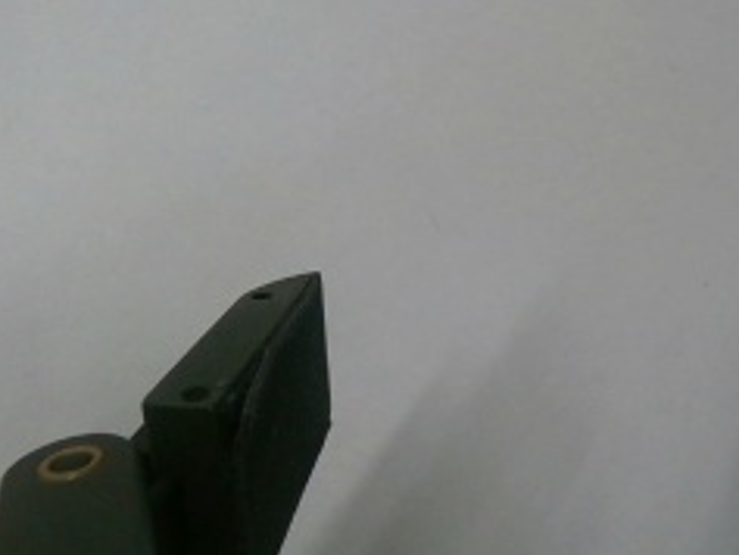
[request] please estimate depth for point (357, 85)
[mm]
[reply] 194
[request] Which one's nearer, point (544, 497) or point (107, 144)?
[reply] point (544, 497)
[request] If I drew a straight line from point (357, 85) to point (728, 173), how long would it be (mm)?
[reply] 107
[request] In this image, which is closer: point (328, 540) or point (728, 173)?
[reply] point (328, 540)
